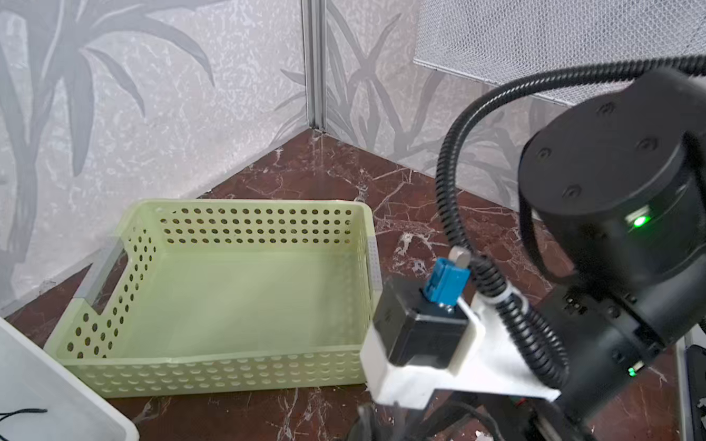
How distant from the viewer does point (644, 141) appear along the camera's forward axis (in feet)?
0.413

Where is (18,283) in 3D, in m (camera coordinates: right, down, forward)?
(-0.417, 0.075, 0.465)

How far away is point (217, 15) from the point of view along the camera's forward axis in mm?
579

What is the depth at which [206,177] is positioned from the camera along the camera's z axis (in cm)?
66.0

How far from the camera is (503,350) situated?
156mm

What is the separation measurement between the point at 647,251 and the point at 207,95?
62.8cm

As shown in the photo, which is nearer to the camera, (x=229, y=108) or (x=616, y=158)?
(x=616, y=158)

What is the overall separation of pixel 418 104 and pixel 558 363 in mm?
625

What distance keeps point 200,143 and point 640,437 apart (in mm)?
714

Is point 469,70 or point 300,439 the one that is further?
point 469,70

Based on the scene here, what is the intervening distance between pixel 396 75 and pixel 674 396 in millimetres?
633

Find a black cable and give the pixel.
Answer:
(8, 411)

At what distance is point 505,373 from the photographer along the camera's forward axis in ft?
0.505

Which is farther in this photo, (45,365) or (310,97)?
(310,97)

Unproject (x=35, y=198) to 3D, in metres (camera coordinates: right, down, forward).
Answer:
(-0.382, -0.023, 0.455)

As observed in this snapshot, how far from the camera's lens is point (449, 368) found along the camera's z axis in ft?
0.494

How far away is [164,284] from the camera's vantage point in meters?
0.464

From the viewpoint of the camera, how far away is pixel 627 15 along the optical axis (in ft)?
1.405
